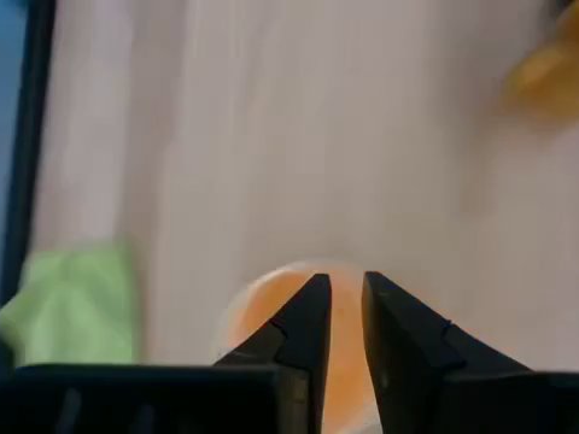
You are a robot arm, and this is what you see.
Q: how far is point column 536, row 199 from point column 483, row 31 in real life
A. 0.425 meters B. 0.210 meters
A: B
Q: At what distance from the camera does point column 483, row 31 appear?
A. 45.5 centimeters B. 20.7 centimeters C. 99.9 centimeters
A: A
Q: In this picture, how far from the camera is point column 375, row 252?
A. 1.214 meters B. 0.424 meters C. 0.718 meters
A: B
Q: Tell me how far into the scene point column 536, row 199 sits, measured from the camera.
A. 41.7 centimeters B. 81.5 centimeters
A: A
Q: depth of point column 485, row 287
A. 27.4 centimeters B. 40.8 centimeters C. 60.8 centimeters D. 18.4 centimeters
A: B
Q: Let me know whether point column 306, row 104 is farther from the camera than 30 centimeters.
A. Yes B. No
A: A
